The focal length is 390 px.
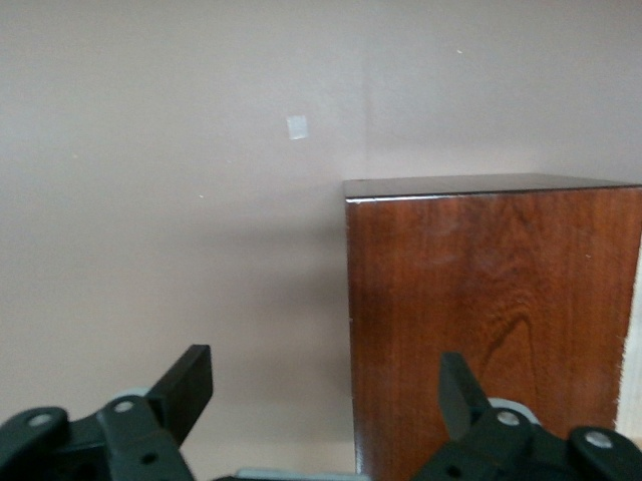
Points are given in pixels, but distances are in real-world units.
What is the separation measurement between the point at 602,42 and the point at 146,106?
0.594 meters

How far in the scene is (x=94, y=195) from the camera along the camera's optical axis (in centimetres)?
55.2

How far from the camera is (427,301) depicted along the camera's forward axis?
35.0cm

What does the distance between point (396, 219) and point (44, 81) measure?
515 millimetres

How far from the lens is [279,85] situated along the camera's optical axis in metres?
0.510

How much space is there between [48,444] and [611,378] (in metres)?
0.438

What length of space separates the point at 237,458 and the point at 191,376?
61.1 cm

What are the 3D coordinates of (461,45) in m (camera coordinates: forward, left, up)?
(0.491, -0.176, 0.254)

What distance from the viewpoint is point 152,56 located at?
1.661 ft

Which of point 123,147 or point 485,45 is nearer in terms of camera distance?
point 485,45

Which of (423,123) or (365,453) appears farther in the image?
(423,123)

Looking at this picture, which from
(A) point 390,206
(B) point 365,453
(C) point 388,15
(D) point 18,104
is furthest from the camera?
(D) point 18,104

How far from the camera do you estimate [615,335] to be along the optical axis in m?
0.353

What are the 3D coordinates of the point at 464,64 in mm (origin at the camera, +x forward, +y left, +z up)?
(496, -181, 232)

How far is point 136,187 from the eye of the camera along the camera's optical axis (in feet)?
1.794

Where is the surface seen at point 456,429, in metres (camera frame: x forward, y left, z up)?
(0.118, -0.041, -0.056)

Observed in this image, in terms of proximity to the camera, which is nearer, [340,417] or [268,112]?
[268,112]

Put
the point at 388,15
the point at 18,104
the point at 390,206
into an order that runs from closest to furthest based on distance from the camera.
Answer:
the point at 390,206
the point at 388,15
the point at 18,104

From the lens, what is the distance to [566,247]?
0.336 metres

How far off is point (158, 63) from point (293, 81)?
17.9 centimetres

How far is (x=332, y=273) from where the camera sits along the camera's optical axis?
0.566 metres

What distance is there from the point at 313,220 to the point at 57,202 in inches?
14.58

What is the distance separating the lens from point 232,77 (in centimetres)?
50.9
